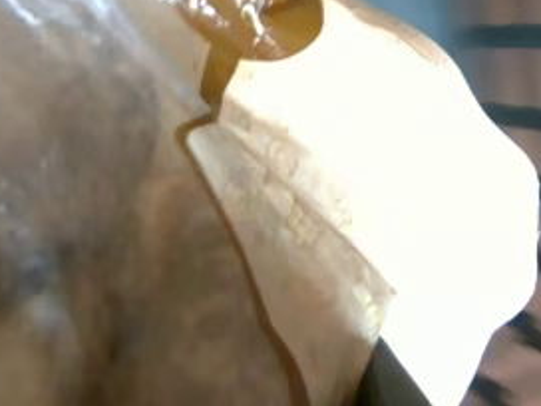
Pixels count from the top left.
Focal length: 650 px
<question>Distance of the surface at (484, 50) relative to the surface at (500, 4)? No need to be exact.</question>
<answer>about 2 centimetres</answer>
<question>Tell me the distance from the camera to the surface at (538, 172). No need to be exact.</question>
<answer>about 29 centimetres</answer>
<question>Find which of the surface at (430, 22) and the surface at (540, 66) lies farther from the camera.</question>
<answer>the surface at (430, 22)</answer>
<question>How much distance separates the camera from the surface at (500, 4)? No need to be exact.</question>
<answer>about 27 centimetres</answer>
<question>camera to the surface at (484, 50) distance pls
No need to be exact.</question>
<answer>about 29 centimetres</answer>
